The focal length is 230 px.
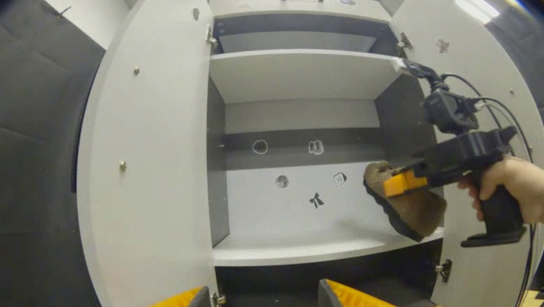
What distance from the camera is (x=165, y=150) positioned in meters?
0.232

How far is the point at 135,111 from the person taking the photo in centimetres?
17.4

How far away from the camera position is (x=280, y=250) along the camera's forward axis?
407mm

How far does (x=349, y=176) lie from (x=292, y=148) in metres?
0.196

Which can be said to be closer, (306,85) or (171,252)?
(171,252)

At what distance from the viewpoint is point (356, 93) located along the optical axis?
0.660 meters

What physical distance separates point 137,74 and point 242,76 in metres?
0.404

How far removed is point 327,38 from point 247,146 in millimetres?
468

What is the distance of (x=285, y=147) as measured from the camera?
0.653 meters

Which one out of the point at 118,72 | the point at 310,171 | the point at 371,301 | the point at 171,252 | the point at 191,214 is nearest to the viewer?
the point at 371,301

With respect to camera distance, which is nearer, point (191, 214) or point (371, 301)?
point (371, 301)

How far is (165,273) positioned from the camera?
0.179 metres

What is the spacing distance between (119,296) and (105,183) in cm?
9.9

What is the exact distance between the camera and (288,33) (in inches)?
23.24

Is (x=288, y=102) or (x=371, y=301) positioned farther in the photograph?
(x=288, y=102)

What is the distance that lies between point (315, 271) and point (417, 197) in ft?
1.481

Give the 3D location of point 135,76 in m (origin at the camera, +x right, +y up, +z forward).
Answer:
(-0.126, 0.087, 0.171)

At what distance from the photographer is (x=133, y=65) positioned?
166 millimetres

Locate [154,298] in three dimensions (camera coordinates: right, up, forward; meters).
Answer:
(-0.109, -0.152, 0.143)

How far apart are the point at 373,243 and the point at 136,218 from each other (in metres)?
0.414

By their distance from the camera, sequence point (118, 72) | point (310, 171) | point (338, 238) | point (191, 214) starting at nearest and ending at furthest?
point (118, 72), point (191, 214), point (338, 238), point (310, 171)

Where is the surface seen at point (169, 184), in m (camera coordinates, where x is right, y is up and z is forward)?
(-0.117, -0.039, 0.234)

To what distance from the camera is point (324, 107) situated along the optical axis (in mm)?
687
